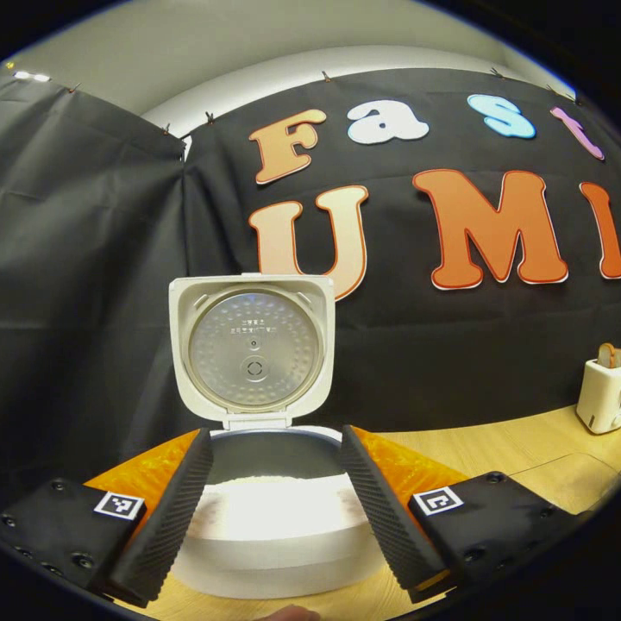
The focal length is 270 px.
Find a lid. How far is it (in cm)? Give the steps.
Position in the image: (254, 320)
Edges: (172, 353), (332, 348)
Size in pixels = sqrt((332 - 172)^2 + (353 - 348)^2) = 160 px
Real size: about 23.8 cm
Depth = focal length * real size / size in pixels = 270 * 23.8 / 160 = 40.2 cm
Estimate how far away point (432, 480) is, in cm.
7.5
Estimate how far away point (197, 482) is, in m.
0.102
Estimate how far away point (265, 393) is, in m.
0.406
